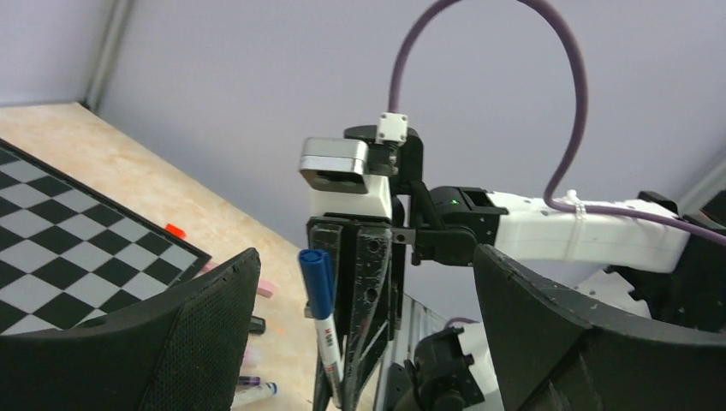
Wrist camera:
required lateral move for the blue cap at column 311, row 257 - left
fingertip distance (the chessboard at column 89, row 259) - 41.2 cm
